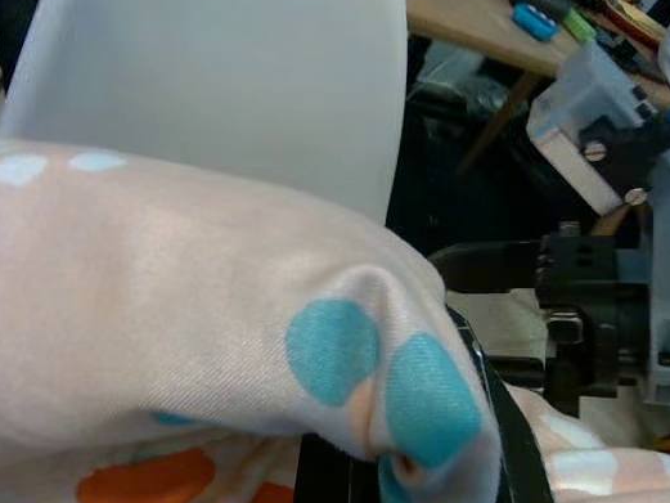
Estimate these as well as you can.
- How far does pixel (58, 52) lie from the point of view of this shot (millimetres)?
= 417
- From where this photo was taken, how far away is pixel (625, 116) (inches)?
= 5.9
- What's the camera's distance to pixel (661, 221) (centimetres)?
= 15.5
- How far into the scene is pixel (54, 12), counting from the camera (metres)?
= 0.401
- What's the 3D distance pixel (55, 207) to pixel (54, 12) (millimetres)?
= 405
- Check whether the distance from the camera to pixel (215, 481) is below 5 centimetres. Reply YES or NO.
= NO
